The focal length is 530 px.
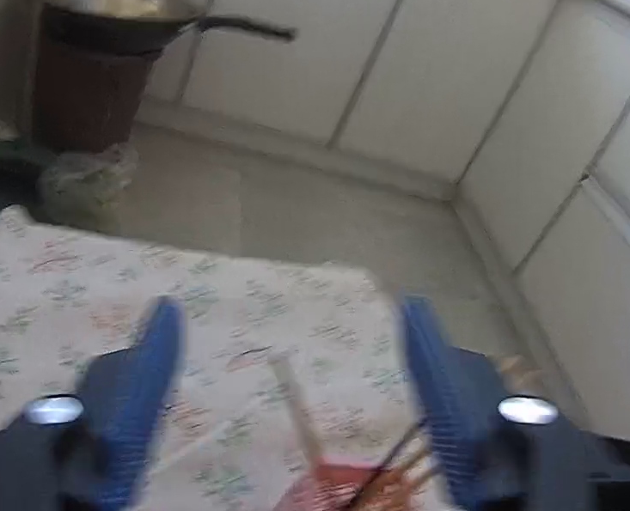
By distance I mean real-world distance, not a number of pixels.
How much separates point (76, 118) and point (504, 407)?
983mm

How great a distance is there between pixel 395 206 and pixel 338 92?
360 millimetres

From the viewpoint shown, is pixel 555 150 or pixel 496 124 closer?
pixel 555 150

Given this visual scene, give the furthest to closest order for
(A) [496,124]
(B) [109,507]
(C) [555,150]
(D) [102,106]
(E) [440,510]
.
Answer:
(A) [496,124] > (C) [555,150] > (D) [102,106] > (E) [440,510] > (B) [109,507]

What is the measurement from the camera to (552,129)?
3.738ft

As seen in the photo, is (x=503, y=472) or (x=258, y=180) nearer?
(x=503, y=472)

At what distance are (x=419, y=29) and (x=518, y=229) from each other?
0.535 m

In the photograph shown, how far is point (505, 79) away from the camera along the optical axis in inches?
49.99

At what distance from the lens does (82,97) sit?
868mm

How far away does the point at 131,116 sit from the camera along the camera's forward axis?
3.254 ft

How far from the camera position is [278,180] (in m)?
1.303

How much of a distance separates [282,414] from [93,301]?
20.8 centimetres

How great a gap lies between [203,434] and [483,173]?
3.791 feet

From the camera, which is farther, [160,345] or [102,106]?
[102,106]

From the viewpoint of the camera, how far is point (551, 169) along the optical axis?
1.130 meters

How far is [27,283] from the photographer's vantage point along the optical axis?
1.515ft

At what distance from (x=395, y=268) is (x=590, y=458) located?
1.150 m

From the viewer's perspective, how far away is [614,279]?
0.917m

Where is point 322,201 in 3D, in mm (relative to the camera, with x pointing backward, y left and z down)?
(-1315, -19, -134)

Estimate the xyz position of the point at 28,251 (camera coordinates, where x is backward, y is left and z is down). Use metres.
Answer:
(-0.494, 0.296, 0.003)

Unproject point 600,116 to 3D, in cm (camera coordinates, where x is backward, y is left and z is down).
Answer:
(-99.2, -61.7, -27.8)

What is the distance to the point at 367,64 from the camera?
1200mm

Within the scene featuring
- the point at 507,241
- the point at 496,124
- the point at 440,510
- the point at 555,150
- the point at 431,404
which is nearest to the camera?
the point at 431,404
